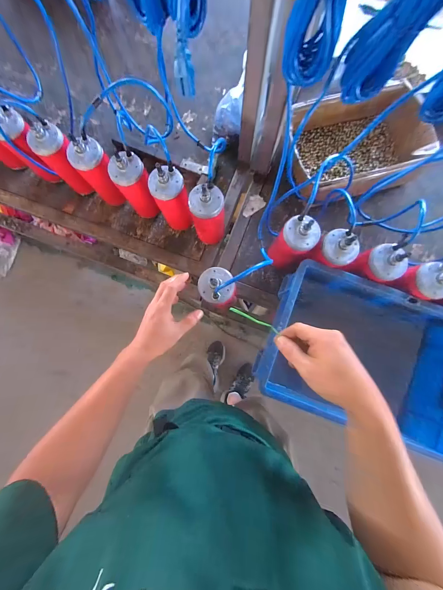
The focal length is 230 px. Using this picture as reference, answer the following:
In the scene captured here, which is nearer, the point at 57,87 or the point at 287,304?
the point at 287,304

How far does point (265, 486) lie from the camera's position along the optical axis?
29.4cm

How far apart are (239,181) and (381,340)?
1.966 ft

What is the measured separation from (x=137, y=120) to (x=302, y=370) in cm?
80.9

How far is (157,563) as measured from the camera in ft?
0.607

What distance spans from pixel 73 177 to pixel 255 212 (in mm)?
504

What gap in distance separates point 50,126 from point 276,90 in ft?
1.580

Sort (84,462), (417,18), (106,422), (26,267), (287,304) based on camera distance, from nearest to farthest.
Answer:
(417,18) < (84,462) < (106,422) < (287,304) < (26,267)

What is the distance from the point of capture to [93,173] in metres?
0.580

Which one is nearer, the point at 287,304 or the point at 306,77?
the point at 306,77

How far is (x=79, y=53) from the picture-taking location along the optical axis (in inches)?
27.49

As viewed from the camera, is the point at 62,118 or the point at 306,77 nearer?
the point at 306,77

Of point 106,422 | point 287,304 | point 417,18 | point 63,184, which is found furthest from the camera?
point 63,184

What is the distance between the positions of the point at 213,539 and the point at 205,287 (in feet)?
1.148

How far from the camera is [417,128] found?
0.599 meters

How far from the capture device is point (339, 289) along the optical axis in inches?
21.59

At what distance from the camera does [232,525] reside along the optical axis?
8.79 inches

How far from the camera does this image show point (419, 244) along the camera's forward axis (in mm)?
631

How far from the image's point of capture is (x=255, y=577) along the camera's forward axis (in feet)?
0.595

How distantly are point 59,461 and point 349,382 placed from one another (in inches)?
14.96

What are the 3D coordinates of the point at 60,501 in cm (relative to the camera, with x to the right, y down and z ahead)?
(-20.2, 25.9, 28.7)

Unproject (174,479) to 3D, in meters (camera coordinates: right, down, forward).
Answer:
(-0.057, 0.223, 0.278)

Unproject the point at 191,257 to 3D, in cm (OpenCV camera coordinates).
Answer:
(-8.3, -10.3, 63.9)
